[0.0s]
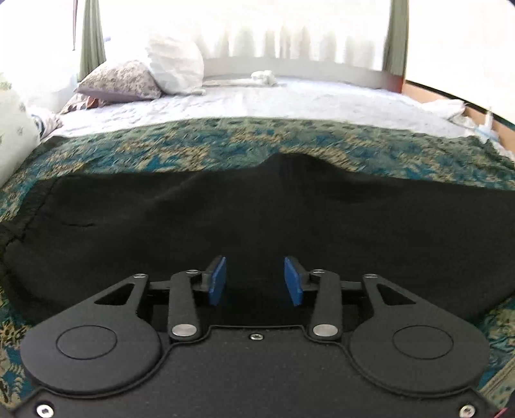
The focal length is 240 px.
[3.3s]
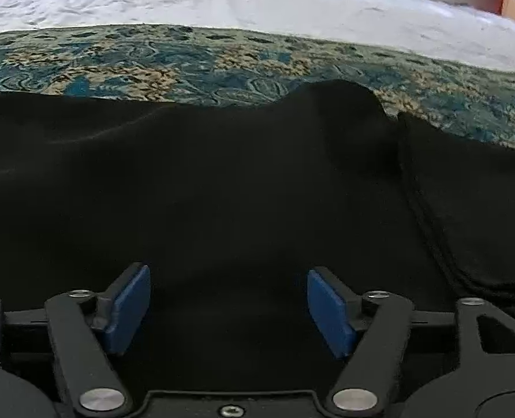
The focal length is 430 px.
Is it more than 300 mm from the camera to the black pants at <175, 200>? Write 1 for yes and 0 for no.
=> 0
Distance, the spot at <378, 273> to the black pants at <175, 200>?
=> About 98 mm apart.
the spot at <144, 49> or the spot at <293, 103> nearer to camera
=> The spot at <293, 103> is nearer.
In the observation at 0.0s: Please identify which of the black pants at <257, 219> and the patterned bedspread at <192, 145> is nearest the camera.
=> Closer: the black pants
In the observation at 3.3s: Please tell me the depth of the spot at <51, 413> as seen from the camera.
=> It's about 54 mm away.
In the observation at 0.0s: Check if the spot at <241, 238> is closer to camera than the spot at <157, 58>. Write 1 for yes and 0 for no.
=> 1
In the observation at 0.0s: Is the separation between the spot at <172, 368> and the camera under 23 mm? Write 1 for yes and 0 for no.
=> 0
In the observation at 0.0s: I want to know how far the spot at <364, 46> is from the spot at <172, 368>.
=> Roughly 1974 mm in a straight line.
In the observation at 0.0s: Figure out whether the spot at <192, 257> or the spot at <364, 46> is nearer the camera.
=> The spot at <192, 257> is closer.
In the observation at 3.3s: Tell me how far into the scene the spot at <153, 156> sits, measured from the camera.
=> About 219 mm.
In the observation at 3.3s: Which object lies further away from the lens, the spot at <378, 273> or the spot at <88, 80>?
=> The spot at <88, 80>, I'd say.
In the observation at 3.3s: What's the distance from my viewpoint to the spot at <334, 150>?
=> Maybe 253 mm.
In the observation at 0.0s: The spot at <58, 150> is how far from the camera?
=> Approximately 440 mm.
